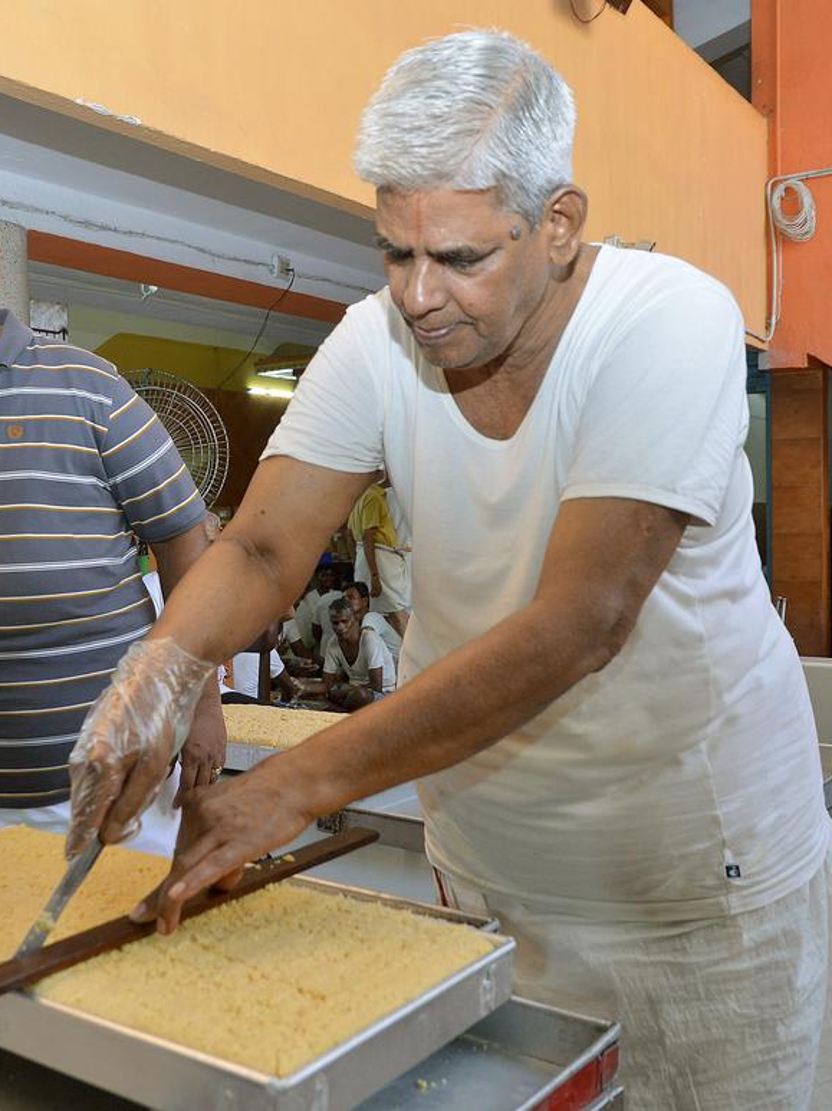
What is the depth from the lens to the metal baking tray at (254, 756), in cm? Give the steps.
Opposite edges: (229, 743), (283, 748)
Actual span across the line of sight ≈ 13.9 cm
Span in the image = √((283 − 229)² + (748 − 743)²) = 54 px
Focal length ≈ 1190 px
Distance = focal length × actual span ÷ span in the image = 1190 × 13.9 ÷ 54 = 306.3 cm
